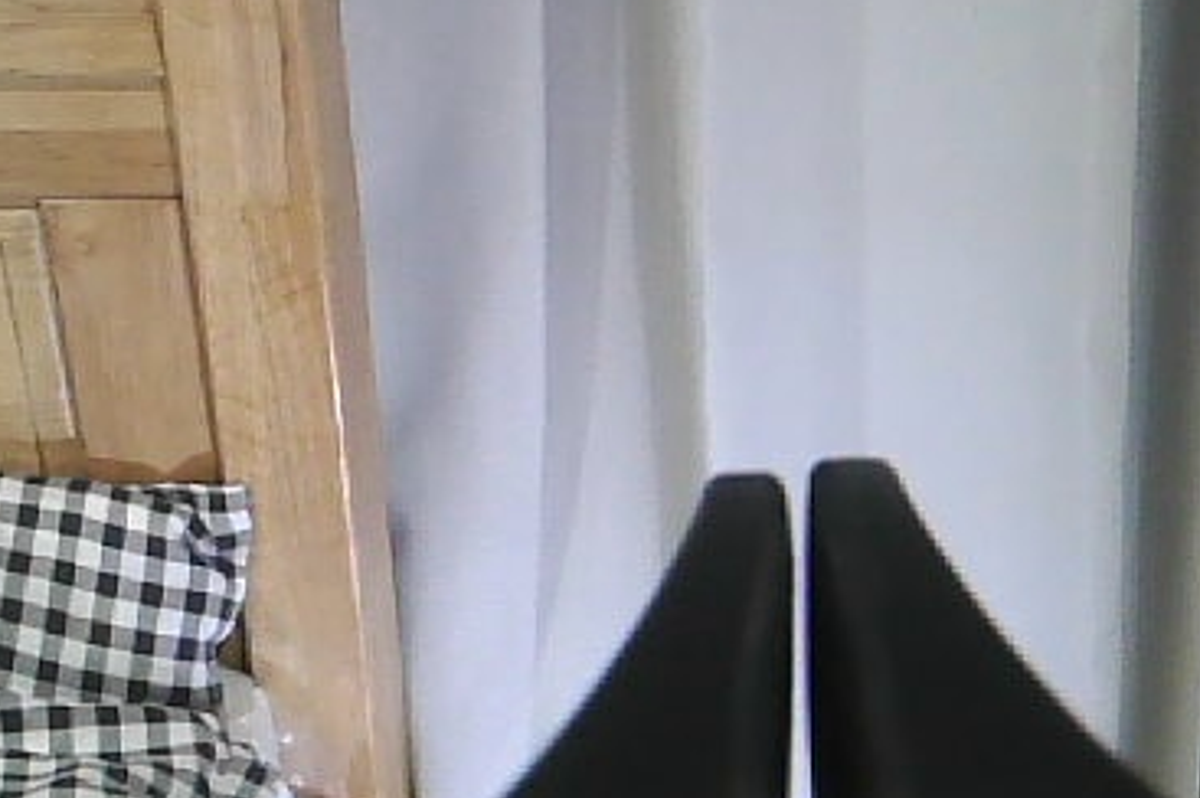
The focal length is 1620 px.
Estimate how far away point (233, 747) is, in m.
0.740
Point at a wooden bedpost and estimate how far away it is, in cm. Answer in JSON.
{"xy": [266, 178], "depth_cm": 71.0}
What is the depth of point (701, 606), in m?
0.096
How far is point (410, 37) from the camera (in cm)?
83.2
